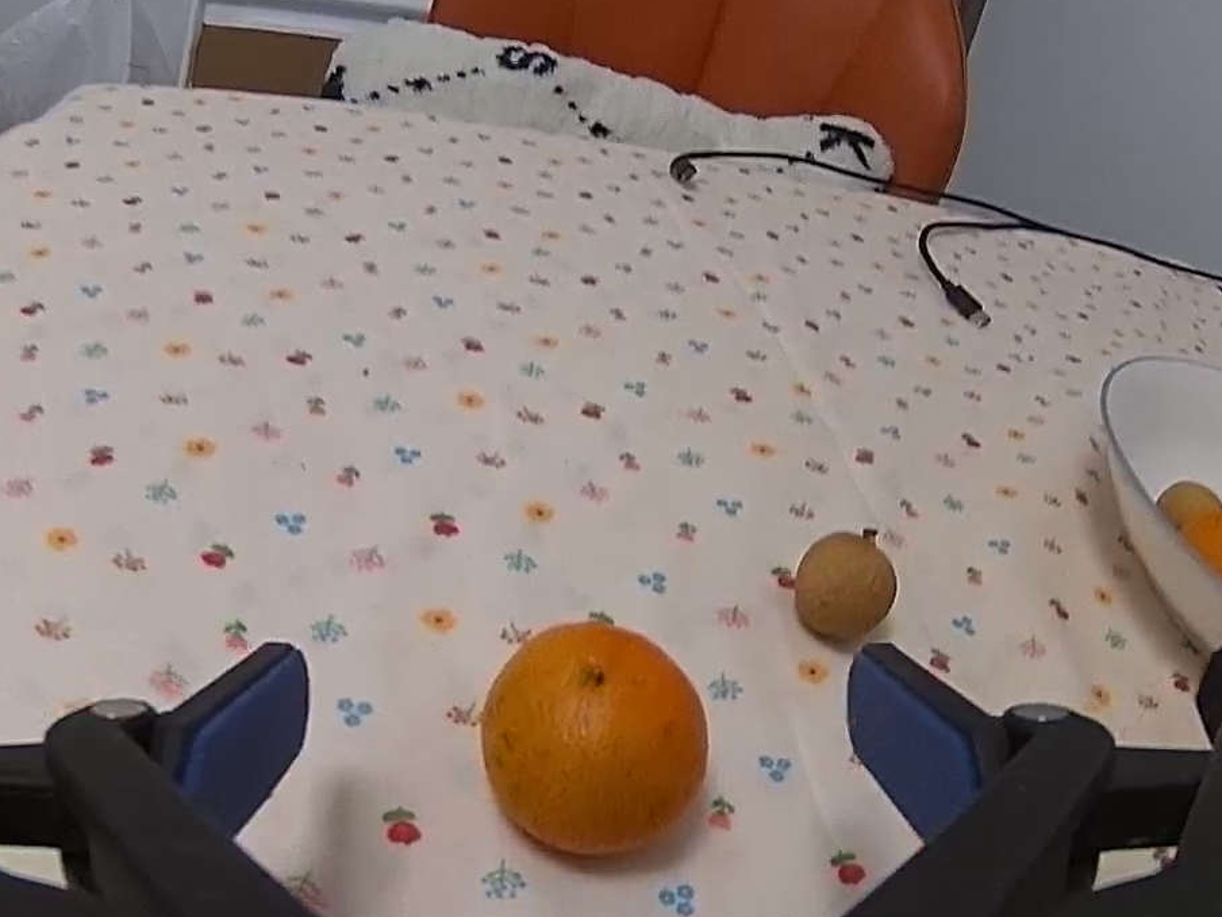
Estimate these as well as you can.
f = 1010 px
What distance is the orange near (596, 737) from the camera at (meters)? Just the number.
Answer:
0.162
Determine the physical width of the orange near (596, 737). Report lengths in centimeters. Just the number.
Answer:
4.0
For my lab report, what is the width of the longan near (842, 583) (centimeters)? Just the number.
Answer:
2.7
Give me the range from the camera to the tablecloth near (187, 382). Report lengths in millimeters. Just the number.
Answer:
265
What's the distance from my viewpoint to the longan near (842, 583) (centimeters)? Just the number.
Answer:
23.0
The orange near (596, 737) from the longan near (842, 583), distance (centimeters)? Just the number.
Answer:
9.2
